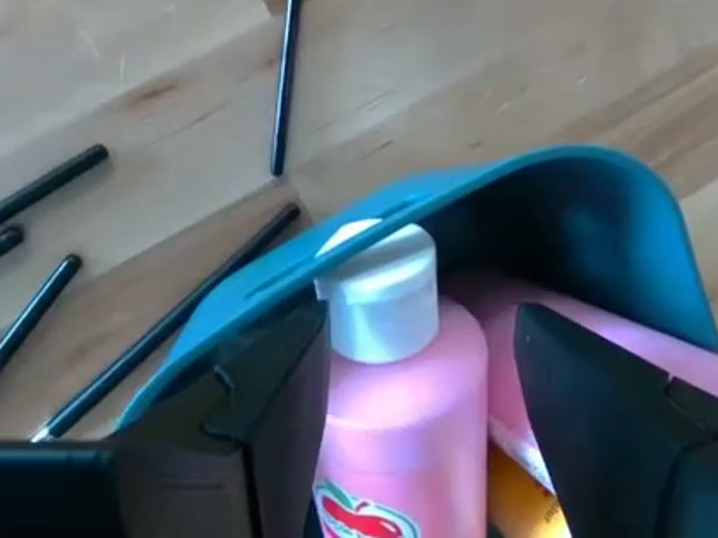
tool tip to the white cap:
11 millimetres
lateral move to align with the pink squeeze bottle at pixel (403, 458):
left by 3 millimetres
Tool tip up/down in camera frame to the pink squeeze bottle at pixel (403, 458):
down
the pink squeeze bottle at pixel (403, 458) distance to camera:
115 millimetres
